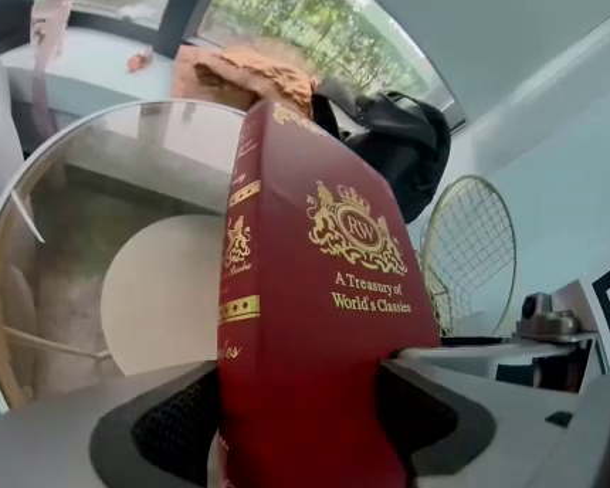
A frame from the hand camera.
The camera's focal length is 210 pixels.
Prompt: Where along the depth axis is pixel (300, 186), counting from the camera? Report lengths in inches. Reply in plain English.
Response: 4.2 inches, roughly.

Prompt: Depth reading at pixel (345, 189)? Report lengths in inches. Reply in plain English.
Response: 5.2 inches from the camera.

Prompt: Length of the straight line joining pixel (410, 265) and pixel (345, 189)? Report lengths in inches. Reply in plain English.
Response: I get 2.7 inches.

